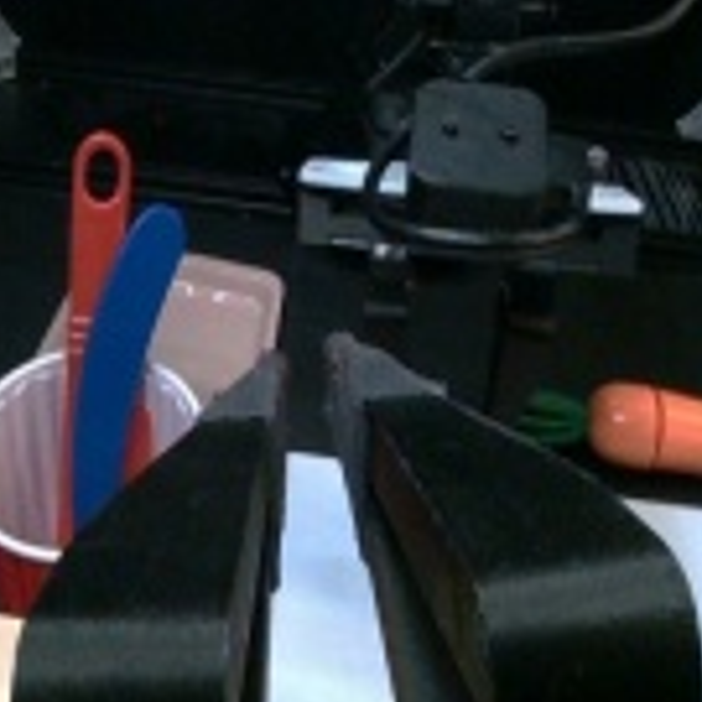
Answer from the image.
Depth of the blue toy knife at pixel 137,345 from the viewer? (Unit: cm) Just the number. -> 35.1
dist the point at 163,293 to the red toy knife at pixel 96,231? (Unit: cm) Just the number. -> 3.6
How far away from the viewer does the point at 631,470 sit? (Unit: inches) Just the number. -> 20.0
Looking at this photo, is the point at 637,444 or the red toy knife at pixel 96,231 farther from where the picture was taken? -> point at 637,444
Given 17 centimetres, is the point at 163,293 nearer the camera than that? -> no
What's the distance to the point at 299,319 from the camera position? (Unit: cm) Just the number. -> 59.3
